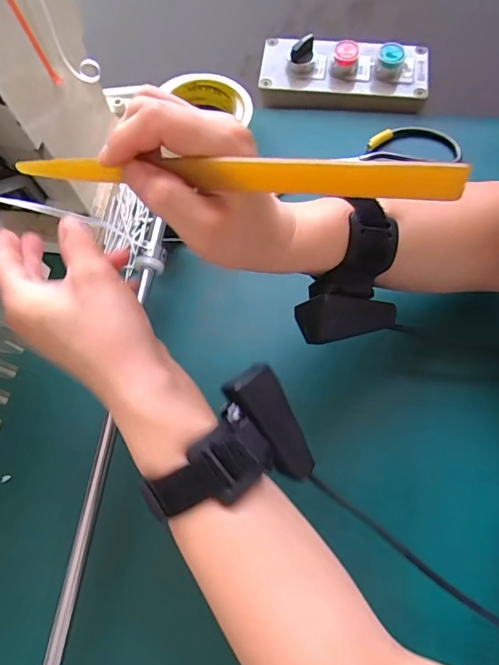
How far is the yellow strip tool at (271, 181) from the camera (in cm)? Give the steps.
Edge pixels: (19, 173), (466, 181)
Physical size across the view: about 20.9 cm
Size in the image = sqrt((466 - 19)^2 + (181 - 173)^2) = 447 px
Focal length: about 450 px
Depth = focal length * physical size / size in the image = 450 * 20.9 / 447 = 21.0 cm
